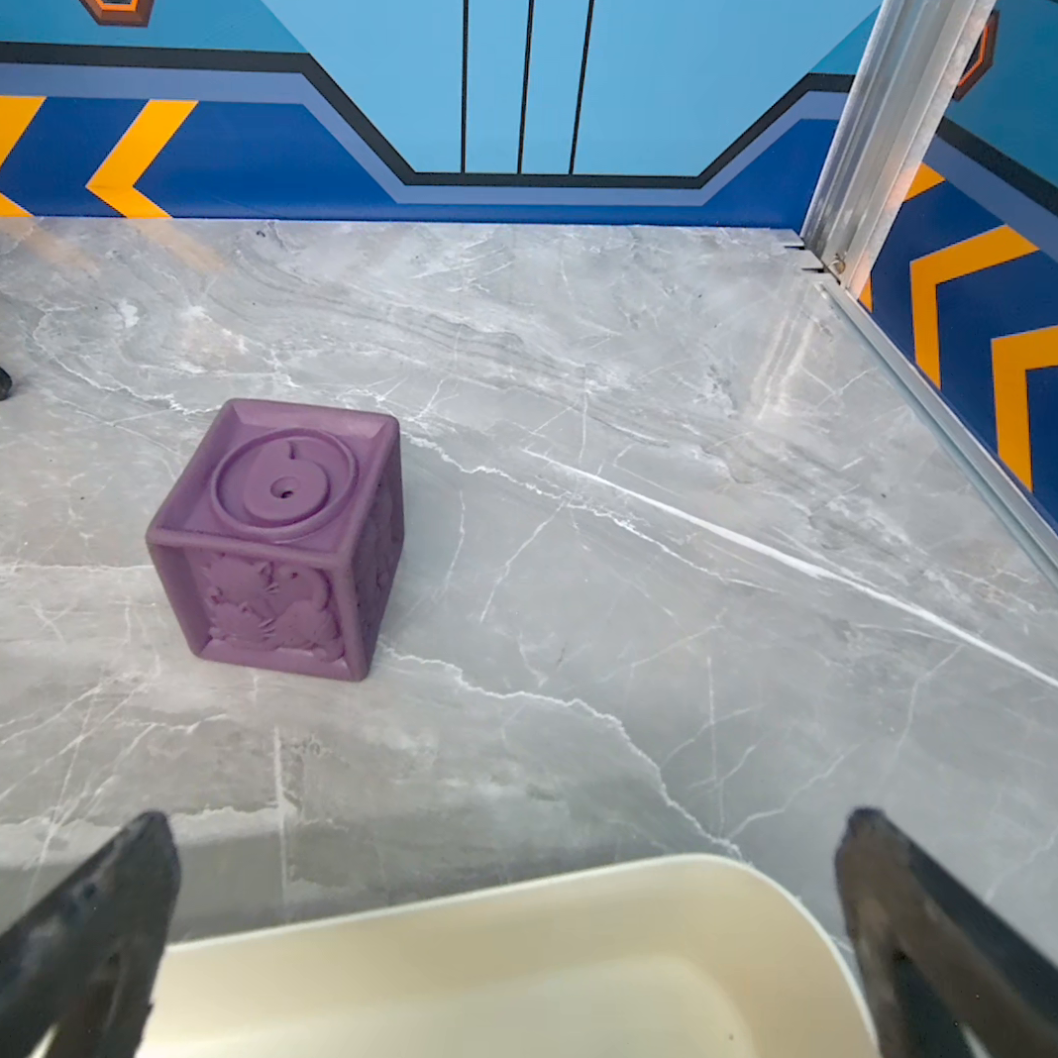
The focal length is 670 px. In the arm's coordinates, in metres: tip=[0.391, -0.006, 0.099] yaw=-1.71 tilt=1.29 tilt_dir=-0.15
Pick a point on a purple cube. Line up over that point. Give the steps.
Purple cube: pixel (273, 540)
Going straight down, the gripper lands at: (488, 986)
Gap right in the image ≈ -0.061 m
Gap up in the image ≈ 0.079 m
Image right, in the arm's axes = (cos(yaw), sin(yaw)) = (cos(-1.71), sin(-1.71)) = (-0.139, -0.990)
Image up, in the arm's axes = (-sin(yaw), cos(yaw)) = (0.990, -0.139)
Move = gap right * image right + gap up * image up = -0.061 * (-0.139, -0.990) + 0.079 * (0.990, -0.139) = (0.087, 0.049) m
New position = tip + move = (0.391, -0.006) + (0.087, 0.049) = (0.478, 0.043) m
Length of the move = sqrt(0.087^2 + 0.049^2) = 0.100 m
Lined up already (within 0.02 m)? 0.100 >= 0.02, so no
